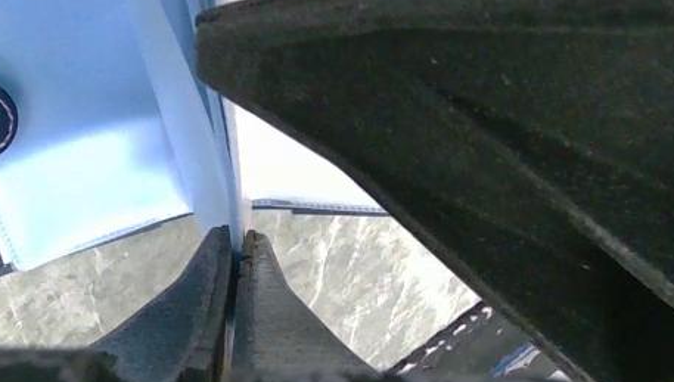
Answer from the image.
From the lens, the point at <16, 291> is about 0.187 m away.
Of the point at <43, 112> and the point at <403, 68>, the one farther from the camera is the point at <43, 112>.
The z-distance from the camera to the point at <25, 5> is 0.140 m.
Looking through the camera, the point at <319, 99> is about 0.092 m away.
